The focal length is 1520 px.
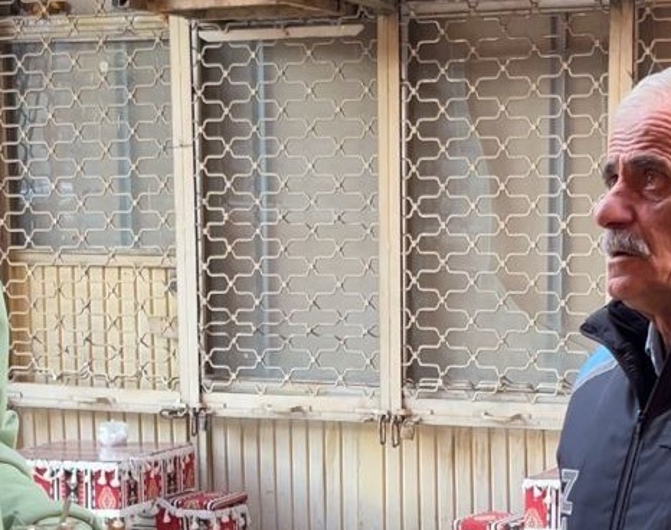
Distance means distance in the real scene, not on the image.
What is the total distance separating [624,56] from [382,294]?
59.8 inches

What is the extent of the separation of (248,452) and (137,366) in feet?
2.28

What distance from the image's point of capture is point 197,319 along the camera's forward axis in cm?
716

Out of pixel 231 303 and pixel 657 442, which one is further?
pixel 231 303

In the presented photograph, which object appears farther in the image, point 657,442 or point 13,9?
point 13,9

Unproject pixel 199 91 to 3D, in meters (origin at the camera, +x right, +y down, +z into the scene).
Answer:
(-0.63, -0.81, 7.06)

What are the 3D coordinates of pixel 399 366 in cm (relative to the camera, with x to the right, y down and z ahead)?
(29, 46, 681)

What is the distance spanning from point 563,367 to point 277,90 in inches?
71.5

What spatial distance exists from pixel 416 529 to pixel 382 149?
176 centimetres

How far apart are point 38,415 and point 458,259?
7.67ft

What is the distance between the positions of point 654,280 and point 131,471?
4.86m

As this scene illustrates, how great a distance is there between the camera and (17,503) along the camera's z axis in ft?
7.14

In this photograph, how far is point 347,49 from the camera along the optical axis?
6.83 meters

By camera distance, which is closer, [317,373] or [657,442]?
[657,442]

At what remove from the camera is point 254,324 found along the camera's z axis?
23.5 ft

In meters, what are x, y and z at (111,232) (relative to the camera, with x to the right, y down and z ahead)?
(-1.09, -0.16, 7.39)

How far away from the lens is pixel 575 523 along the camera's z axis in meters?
2.40

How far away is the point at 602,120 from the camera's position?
6.47 m

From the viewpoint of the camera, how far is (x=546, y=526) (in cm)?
623

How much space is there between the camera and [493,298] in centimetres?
676

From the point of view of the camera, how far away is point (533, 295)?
670 cm
